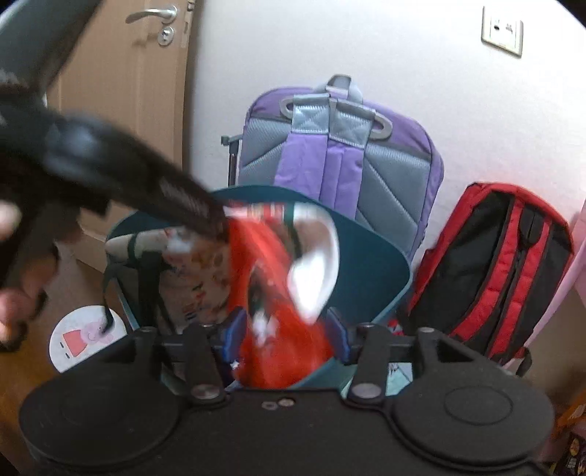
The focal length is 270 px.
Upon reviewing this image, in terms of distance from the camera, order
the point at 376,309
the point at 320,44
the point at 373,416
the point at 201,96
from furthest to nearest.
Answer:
the point at 201,96 → the point at 320,44 → the point at 376,309 → the point at 373,416

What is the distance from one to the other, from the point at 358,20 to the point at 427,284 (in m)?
0.538

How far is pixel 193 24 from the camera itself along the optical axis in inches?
21.38

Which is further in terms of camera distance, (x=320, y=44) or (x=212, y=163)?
(x=212, y=163)

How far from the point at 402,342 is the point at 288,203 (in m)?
0.269

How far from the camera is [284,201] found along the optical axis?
1.107 feet

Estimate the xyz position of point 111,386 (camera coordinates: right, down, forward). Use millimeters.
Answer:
(-44, 34, 51)

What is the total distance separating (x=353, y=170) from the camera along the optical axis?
32.1 cm

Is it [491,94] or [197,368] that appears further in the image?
[491,94]

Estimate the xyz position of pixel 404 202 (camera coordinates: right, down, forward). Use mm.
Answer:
(152, -61, 331)

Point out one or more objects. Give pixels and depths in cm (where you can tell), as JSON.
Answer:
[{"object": "wrapper", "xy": [278, 278]}, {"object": "wooden door", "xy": [121, 110], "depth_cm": 62.8}, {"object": "bin", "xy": [374, 264], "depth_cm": 27.7}, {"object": "round cartoon disc", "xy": [84, 337], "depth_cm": 61.5}]

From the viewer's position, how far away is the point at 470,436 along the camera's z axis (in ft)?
0.115

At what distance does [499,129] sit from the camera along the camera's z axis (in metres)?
0.350

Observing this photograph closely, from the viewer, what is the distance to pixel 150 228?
0.249m

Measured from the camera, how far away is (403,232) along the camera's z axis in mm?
353

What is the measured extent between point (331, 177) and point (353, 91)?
118mm

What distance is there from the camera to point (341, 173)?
13.02 inches

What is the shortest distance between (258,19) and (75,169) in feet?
2.189
